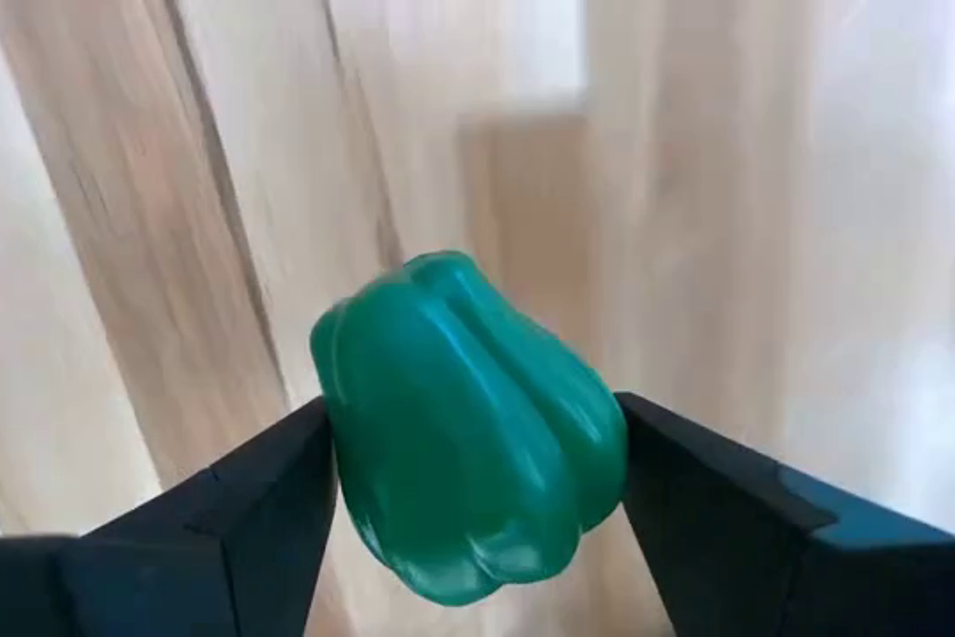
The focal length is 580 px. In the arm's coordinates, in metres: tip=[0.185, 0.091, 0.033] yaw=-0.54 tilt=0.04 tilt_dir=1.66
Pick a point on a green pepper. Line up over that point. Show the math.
Green pepper: at (471, 448)
Spot straight below the gripper: (484, 418)
Error right in the picture ≈ -0.004 m
Error up in the picture ≈ 0.008 m, ignoring height (the point only appears below the landing spot because of the viewpoint)
Picture right, in the arm's axes = (cos(yaw), sin(yaw)) = (cos(-0.54), sin(-0.54)) = (0.858, -0.514)
Picture up, in the arm's axes = (-sin(yaw), cos(yaw)) = (0.514, 0.858)
Move = error right * picture right + error up * picture up = -0.004 * (0.858, -0.514) + 0.008 * (0.514, 0.858) = (0.001, 0.009) m
Target = tip + move = (0.185, 0.091) + (0.001, 0.009) = (0.186, 0.100) m
Distance to move = sqrt(0.001^2 + 0.009^2) = 0.009 m
Lined up before the move (within 0.02 m)? 0.009 < 0.02, so yes
